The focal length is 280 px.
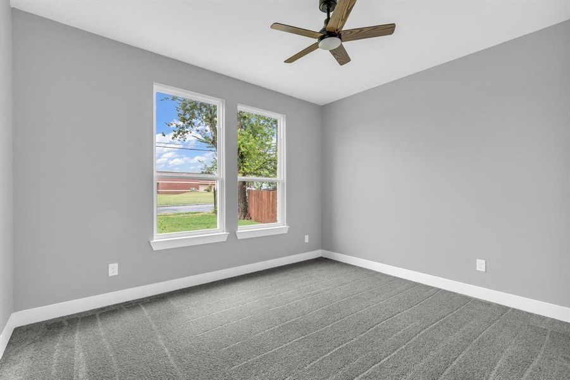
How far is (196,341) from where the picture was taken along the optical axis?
7.02 feet

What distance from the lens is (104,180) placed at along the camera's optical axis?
9.05 ft

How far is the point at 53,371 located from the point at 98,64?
103 inches

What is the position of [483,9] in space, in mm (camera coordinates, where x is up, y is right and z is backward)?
(1513, 1665, -2330)

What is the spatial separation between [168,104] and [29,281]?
2.17 m

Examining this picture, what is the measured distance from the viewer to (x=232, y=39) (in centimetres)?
281

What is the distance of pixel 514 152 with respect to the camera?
2.79m

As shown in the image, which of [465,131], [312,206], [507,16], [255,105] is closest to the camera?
[507,16]

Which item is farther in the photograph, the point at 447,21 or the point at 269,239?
the point at 269,239

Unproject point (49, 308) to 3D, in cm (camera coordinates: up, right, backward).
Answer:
(-105, -210, -246)

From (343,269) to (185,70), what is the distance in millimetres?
3382

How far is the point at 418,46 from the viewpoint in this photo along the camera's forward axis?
2.92m

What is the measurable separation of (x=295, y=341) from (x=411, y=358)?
825 millimetres

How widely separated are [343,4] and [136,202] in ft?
8.68

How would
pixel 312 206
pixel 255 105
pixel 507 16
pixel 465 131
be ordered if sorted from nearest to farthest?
pixel 507 16 < pixel 465 131 < pixel 255 105 < pixel 312 206

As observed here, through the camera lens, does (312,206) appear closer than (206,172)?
No

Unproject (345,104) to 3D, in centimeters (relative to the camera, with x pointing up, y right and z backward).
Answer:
(138, 97, -448)

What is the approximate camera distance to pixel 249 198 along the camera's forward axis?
13.3 feet

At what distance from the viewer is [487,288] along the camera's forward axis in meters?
2.94

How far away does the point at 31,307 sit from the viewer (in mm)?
2395

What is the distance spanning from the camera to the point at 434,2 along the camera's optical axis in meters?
2.26

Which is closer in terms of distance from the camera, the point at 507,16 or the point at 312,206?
the point at 507,16

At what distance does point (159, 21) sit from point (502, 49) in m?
3.40
